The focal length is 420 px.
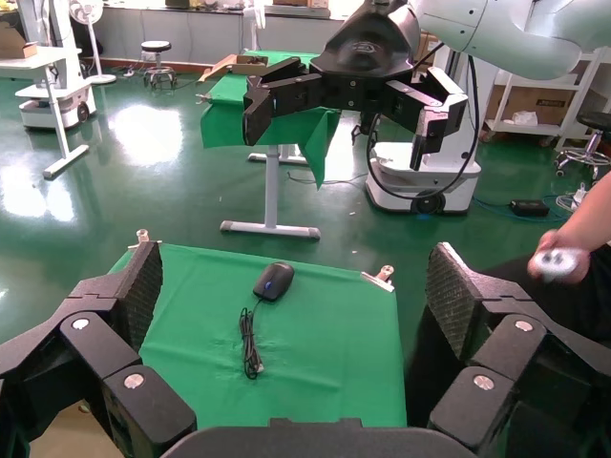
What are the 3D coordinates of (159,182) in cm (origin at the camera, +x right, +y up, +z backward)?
(-105.7, 33.6, -293.5)

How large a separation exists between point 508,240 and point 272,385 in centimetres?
233.6

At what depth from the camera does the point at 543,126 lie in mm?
3889

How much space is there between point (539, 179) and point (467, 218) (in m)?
1.050

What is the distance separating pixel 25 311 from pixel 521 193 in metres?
3.262

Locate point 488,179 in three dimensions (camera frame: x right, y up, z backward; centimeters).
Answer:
(140.5, 38.0, -334.5)

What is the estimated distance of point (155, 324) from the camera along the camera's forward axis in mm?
733

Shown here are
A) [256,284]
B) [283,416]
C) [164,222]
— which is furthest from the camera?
[164,222]

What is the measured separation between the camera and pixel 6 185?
272.2cm

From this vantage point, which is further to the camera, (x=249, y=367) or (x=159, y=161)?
(x=159, y=161)

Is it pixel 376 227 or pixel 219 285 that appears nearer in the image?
pixel 219 285

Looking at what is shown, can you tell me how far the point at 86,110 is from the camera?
3906 millimetres

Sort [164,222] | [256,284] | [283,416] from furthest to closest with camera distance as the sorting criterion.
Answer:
[164,222] > [256,284] > [283,416]

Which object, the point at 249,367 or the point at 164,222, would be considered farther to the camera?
the point at 164,222

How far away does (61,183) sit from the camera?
9.207ft

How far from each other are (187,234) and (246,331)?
1.789 m

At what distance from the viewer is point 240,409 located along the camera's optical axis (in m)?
0.615

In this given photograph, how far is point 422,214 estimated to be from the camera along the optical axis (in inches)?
109.91

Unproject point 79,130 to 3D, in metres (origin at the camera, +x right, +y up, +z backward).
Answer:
(-2.063, 0.906, -3.625)

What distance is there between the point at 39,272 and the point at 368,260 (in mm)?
1753

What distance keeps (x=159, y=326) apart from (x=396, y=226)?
82.48 inches

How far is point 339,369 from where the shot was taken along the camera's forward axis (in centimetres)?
70.0

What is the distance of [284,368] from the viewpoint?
690 millimetres
